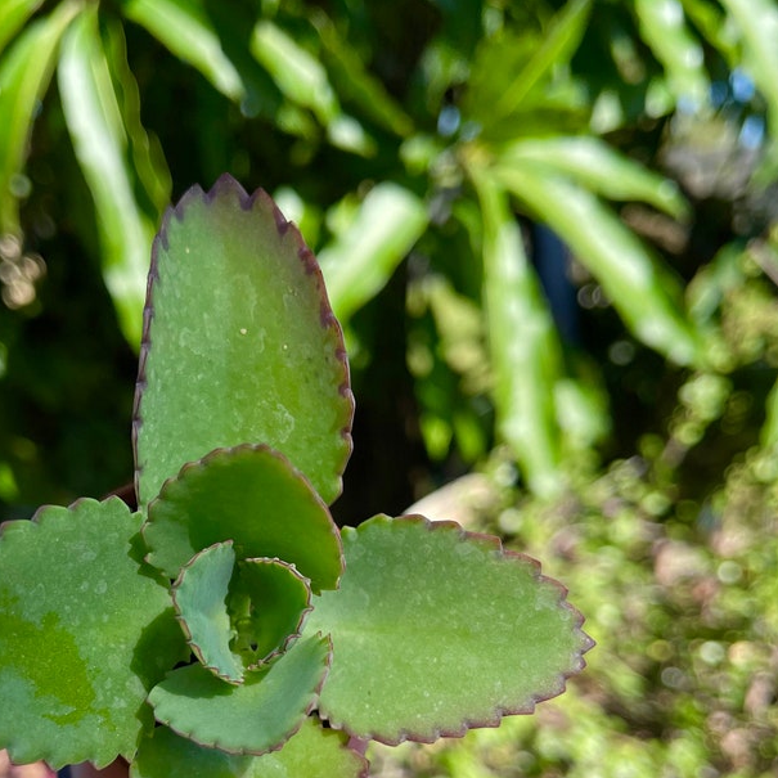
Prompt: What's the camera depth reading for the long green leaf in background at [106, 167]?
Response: It's about 49.6 centimeters away.

